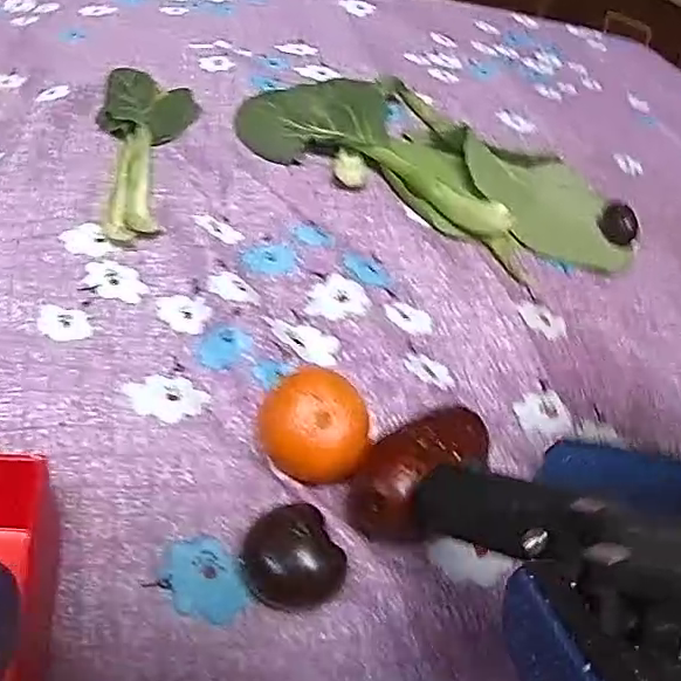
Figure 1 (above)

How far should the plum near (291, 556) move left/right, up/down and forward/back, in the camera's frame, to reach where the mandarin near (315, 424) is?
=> 0.7 centimetres right, 3.2 centimetres up, 2.3 centimetres forward.
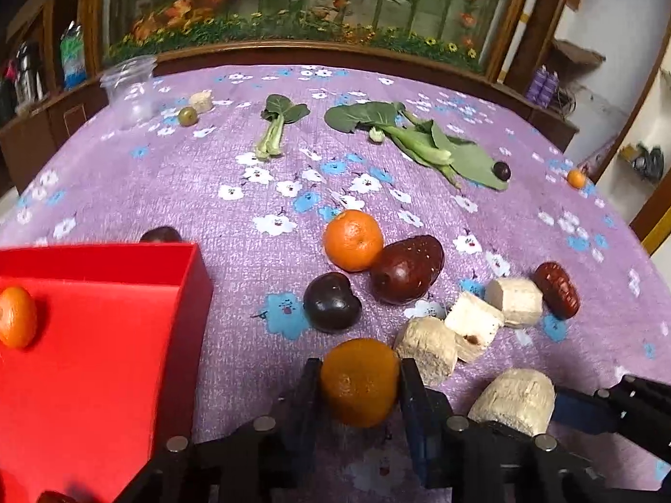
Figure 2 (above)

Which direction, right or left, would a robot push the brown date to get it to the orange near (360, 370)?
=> Left.
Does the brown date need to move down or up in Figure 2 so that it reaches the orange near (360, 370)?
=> Down.
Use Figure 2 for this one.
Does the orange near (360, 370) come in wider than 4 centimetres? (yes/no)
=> No.
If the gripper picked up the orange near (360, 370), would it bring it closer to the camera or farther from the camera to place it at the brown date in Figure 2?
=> Farther.
